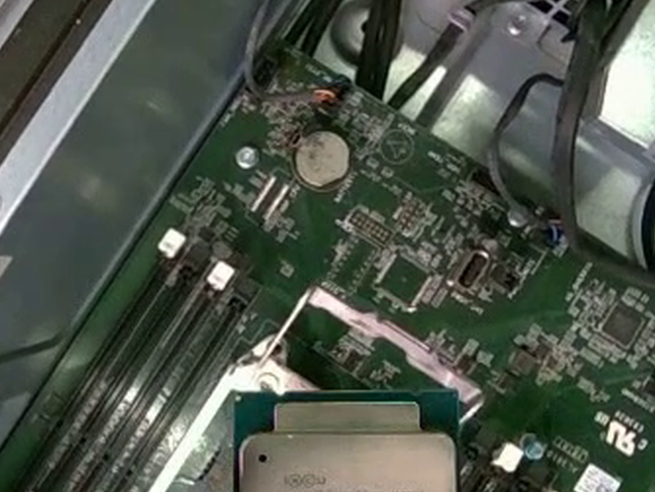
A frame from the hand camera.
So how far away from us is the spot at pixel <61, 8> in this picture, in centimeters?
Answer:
13 centimeters
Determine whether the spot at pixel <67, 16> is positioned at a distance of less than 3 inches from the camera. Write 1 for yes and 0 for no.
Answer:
0
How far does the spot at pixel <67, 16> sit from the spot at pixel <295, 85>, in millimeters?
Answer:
156 millimeters
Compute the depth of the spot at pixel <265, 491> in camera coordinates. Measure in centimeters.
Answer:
15 centimeters
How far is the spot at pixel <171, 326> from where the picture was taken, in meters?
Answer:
0.28 meters
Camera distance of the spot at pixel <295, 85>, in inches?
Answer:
11 inches
